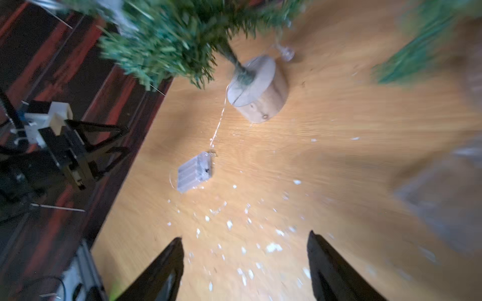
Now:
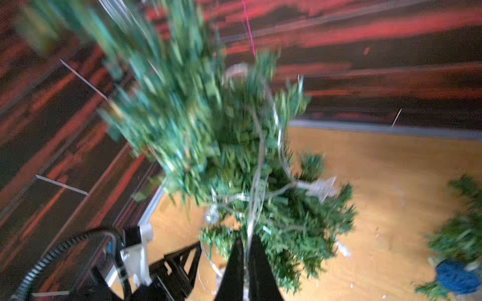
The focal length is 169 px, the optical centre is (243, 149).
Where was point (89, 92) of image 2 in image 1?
[52, 19]
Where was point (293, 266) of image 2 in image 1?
moved
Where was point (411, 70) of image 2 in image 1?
out of view
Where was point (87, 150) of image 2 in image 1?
[66, 81]
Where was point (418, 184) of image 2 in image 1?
out of view
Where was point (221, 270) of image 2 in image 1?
[184, 166]
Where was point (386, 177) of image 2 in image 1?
[378, 1]
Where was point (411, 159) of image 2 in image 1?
out of view
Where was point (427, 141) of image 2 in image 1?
out of view
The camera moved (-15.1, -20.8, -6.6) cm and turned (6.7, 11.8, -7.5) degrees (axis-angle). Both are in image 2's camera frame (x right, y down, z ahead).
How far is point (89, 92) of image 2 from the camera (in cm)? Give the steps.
Same point in image 1: (52, 19)
Lens distortion: small, but non-square pixels can throw off triangulation
Estimated depth ≈ 45.5 cm
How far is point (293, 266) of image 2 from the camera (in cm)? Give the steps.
Same point in image 1: it moved, so can't triangulate
Estimated depth ≈ 17.7 cm
